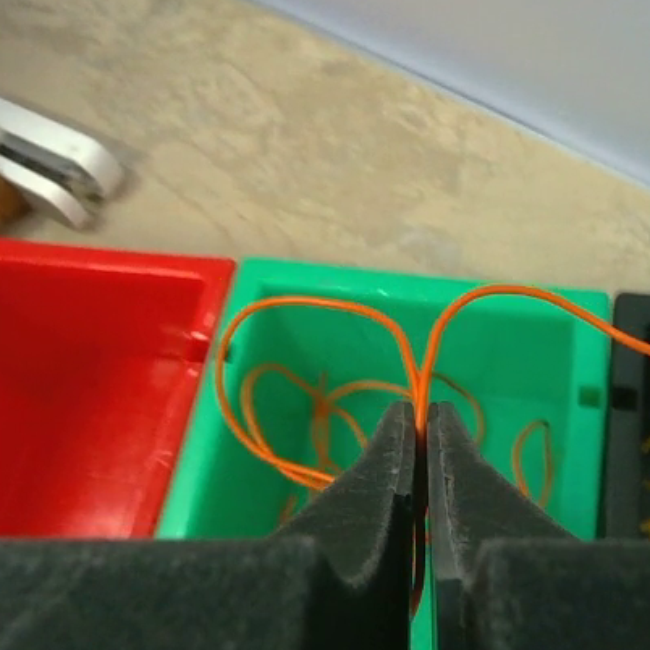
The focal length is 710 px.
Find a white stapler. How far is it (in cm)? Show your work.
Pixel: (46, 157)
Endpoints: (5, 176), (46, 118)
Apparent span = √((46 - 5)² + (176 - 118)²) = 71 px
True span ≈ 3.6 cm
Depth = focal length × true span / apparent span = 710 × 3.6 / 71 = 36.0 cm
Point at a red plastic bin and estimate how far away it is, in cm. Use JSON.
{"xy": [8, 424], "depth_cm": 28.5}
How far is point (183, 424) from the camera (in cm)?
21.1
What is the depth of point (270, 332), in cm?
23.3
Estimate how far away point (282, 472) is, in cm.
25.6
